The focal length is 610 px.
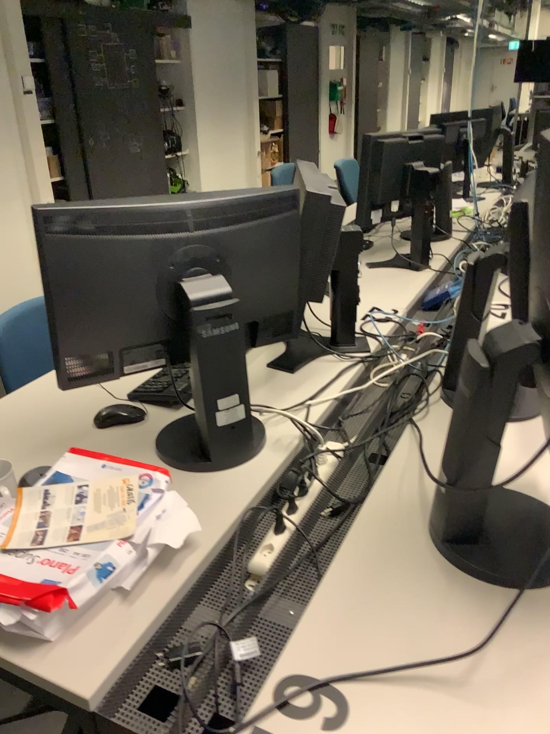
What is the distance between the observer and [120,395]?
60.3 inches

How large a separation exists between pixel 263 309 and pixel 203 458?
35 cm

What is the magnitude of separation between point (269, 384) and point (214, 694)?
0.84 meters

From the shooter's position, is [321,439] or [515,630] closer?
[515,630]

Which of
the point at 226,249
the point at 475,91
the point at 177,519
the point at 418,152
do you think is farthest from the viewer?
the point at 475,91

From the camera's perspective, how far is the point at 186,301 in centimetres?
116

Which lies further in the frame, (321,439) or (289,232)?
(321,439)

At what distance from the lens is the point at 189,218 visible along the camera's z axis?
1.18 m

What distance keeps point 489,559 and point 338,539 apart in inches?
11.8

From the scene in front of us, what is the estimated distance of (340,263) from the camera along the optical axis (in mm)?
1543

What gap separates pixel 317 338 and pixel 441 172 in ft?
3.51

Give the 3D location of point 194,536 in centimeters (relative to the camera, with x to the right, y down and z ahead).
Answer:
(-14, 31, 106)

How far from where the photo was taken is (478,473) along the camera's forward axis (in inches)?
36.4

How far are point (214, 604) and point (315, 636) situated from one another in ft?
0.70

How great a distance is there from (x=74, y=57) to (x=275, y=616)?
179 inches

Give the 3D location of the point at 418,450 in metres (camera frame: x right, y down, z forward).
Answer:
(0.31, 0.19, 1.29)

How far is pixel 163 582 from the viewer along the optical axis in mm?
970

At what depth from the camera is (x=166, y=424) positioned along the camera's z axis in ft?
4.71

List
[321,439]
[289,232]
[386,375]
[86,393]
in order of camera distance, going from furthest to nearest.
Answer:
[386,375] → [86,393] → [321,439] → [289,232]

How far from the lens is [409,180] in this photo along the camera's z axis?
239cm

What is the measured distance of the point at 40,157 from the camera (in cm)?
409

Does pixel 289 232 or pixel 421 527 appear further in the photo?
pixel 289 232

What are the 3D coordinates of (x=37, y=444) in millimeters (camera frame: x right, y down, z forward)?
(-536, 194, 1378)
